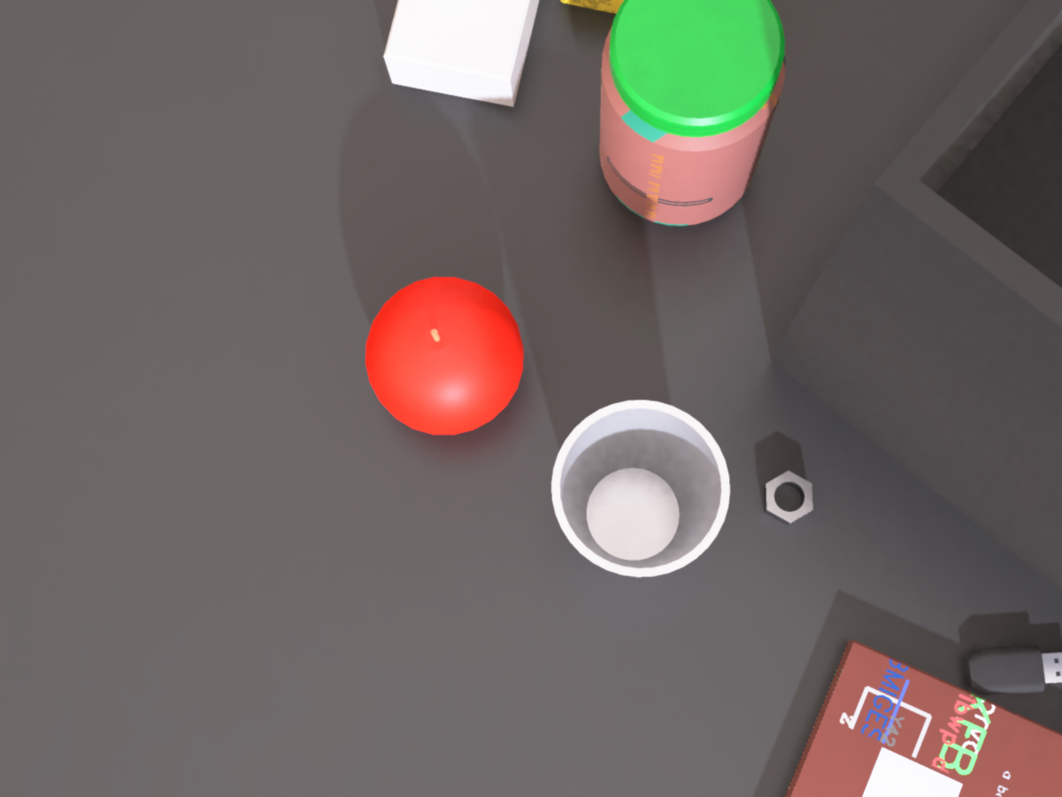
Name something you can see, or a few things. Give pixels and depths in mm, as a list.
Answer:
- jar (688,104): 502 mm

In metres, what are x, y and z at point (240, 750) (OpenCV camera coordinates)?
(-0.122, 0.148, 0.575)

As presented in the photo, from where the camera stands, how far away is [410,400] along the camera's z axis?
1.803 feet

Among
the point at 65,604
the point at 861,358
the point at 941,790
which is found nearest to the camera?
the point at 861,358

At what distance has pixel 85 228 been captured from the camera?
0.62 m

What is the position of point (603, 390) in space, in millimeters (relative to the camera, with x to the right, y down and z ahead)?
(32, -4, 599)

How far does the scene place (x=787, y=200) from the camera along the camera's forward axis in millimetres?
612

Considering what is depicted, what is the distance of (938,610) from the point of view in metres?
0.57

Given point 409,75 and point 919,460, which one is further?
point 409,75

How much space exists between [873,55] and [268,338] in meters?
0.30

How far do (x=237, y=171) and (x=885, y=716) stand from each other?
0.37 meters

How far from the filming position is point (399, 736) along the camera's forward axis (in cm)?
57.3

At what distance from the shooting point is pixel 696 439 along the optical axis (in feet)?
1.67

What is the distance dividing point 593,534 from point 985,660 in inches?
6.64

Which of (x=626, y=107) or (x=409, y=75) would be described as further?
(x=409, y=75)

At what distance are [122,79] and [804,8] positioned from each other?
318 mm

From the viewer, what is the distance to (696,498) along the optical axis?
0.54 meters

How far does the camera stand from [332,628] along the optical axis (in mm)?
583
